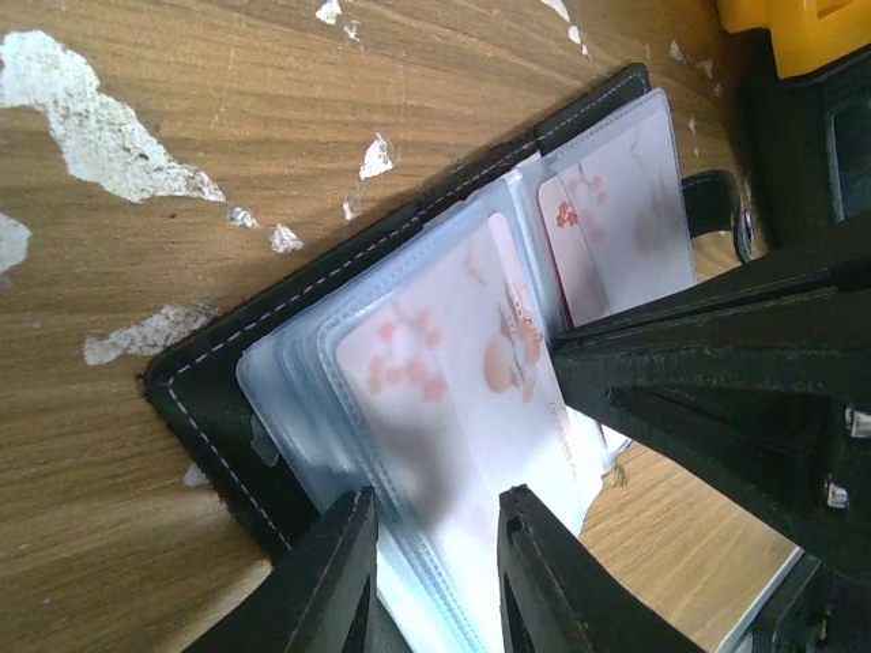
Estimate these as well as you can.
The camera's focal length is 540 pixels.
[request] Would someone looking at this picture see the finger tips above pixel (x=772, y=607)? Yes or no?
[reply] Yes.
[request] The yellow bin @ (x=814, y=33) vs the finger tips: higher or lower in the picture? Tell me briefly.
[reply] The yellow bin @ (x=814, y=33) is higher in the picture.
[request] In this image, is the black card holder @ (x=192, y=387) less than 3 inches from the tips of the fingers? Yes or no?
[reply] Yes
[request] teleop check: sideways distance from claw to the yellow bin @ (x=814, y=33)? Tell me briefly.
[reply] Roughly 4.4 inches right for the yellow bin.
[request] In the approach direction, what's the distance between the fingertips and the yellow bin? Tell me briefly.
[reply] 4.3 inches.
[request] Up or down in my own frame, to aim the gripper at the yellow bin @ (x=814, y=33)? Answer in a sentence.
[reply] You'd move up.
